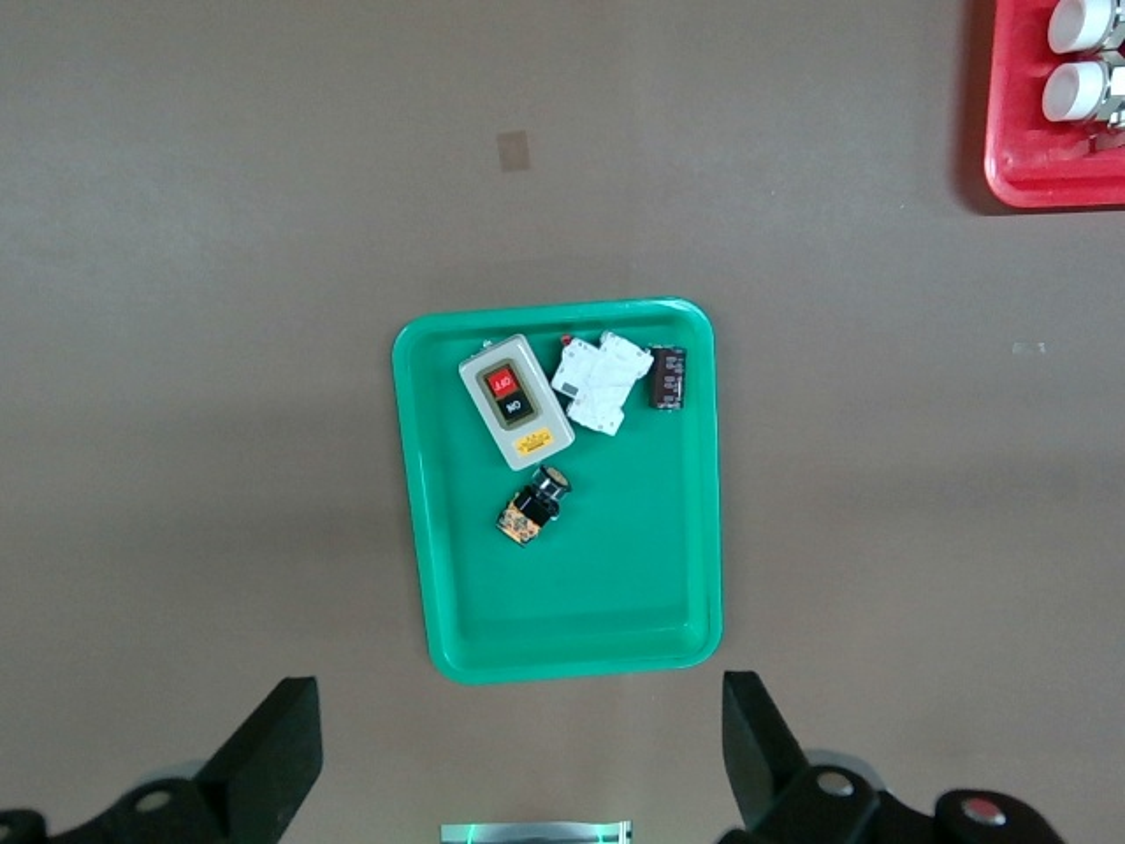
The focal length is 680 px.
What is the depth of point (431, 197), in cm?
55.7
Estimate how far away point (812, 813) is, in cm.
9.7
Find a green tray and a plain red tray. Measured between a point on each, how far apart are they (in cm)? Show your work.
Green tray: pixel (616, 589), depth ≈ 63.2 cm
Plain red tray: pixel (1041, 162), depth ≈ 56.3 cm
Gap across the image ≈ 51.0 cm
Depth gap = 63.2 − 56.3 = 6.9 cm
Total distance = √(gap across the image² + depth gap²) = √(51.0² + 6.9²) = 51.5 cm
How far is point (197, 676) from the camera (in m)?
0.642
